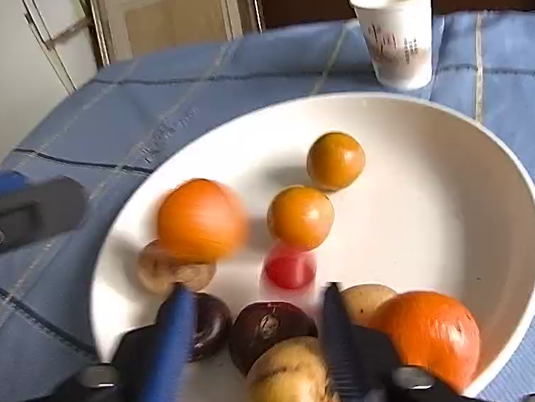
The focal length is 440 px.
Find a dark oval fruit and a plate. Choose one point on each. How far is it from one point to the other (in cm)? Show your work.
Dark oval fruit: at (261, 327), depth: about 20.0 cm
Plate: at (442, 211), depth: about 24.7 cm
Offset across the image: about 12.1 cm
Depth offset = 24.7 - 20.0 = 4.7 cm
Distance = sqrt(offset across the image^2 + depth offset^2) = sqrt(12.1^2 + 4.7^2) = 13.0 cm
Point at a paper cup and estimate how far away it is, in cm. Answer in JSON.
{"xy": [395, 9], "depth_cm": 31.7}
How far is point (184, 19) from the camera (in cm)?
129.7
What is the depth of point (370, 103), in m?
0.307
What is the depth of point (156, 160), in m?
0.401
